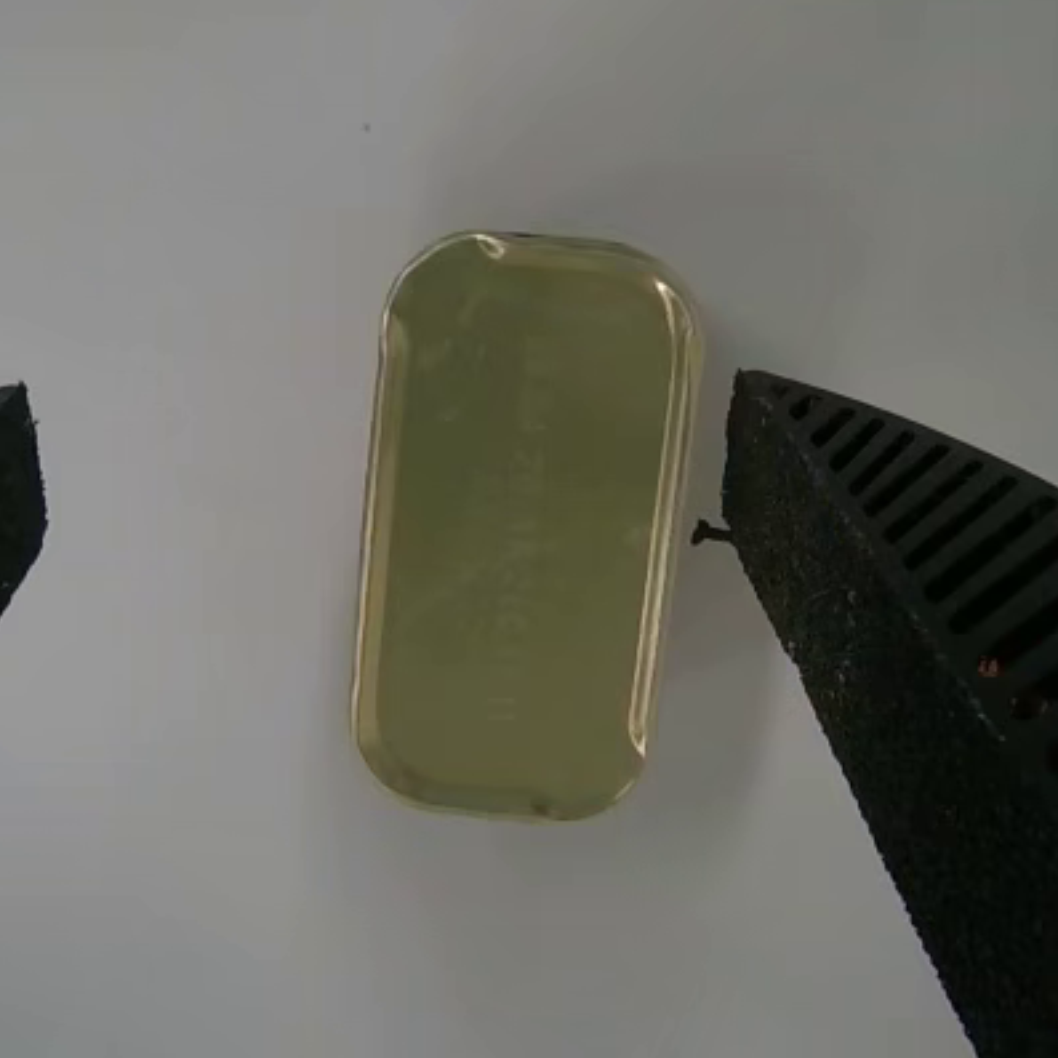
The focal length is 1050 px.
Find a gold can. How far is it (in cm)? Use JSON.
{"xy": [536, 387], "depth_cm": 16.7}
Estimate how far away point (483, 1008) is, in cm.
23.7
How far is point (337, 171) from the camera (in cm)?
22.2
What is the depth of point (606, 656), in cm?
17.3
